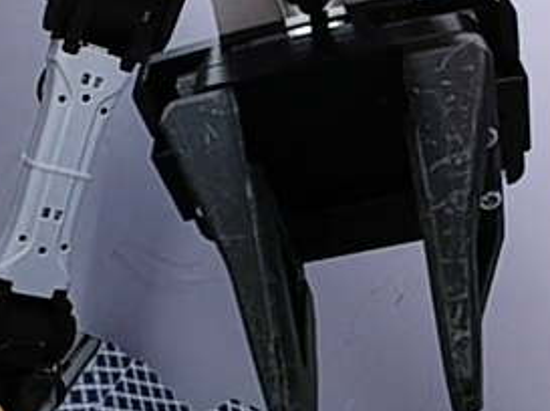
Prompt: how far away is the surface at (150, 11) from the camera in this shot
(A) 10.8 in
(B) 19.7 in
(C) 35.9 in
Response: (B)

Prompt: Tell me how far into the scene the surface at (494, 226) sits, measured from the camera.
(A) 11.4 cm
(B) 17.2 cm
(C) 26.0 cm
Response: (B)

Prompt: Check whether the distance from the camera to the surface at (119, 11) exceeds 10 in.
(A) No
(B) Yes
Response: (B)

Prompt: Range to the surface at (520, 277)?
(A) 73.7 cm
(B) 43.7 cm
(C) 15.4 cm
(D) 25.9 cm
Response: (A)

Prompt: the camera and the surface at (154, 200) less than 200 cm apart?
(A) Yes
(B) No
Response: (A)

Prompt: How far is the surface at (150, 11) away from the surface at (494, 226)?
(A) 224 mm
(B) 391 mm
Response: (B)

